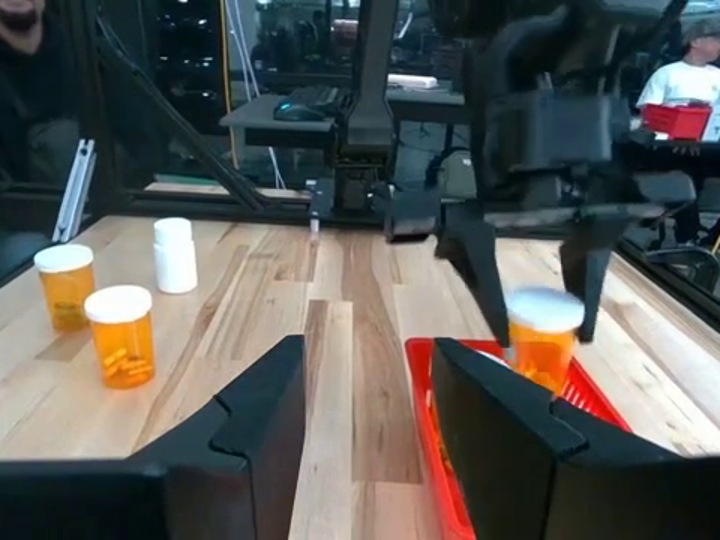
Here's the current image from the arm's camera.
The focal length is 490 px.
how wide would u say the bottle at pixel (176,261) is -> Approximately 39 mm
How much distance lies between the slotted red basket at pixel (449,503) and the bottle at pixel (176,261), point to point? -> Approximately 339 mm
